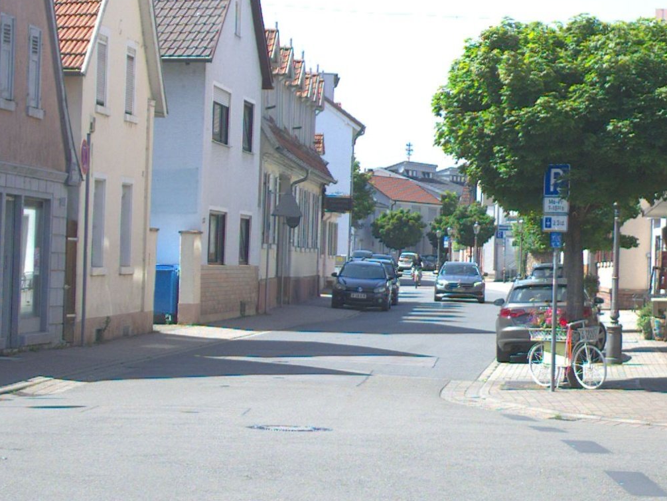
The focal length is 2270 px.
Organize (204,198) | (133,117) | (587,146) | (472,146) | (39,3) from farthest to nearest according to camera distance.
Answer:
(204,198), (133,117), (39,3), (472,146), (587,146)

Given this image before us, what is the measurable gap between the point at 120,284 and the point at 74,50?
215 inches

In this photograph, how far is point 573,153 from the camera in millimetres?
30021

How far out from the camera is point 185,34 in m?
51.1

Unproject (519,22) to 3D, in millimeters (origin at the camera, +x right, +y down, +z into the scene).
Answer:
(2584, -3135, 31521)

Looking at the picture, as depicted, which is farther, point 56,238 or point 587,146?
point 56,238

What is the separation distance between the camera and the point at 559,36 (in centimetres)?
3039

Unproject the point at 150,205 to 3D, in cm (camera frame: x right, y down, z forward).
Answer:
(-344, -84, 4284)

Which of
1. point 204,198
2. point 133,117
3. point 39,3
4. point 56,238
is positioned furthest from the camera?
point 204,198

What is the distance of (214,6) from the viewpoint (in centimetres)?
5202

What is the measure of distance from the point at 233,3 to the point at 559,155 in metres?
22.9

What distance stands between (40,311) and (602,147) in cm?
965

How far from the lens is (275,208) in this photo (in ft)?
192

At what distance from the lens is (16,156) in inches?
1298

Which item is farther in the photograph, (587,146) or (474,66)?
(474,66)

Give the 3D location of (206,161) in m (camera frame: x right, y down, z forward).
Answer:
(-2.83, -1.96, 50.68)

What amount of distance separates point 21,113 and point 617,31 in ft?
28.9

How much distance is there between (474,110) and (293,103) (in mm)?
35262

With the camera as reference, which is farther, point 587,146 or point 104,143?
point 104,143

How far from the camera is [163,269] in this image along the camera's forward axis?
4386 cm

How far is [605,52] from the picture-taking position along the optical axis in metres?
30.2

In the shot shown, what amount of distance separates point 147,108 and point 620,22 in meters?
13.7

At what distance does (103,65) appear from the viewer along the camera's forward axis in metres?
37.8
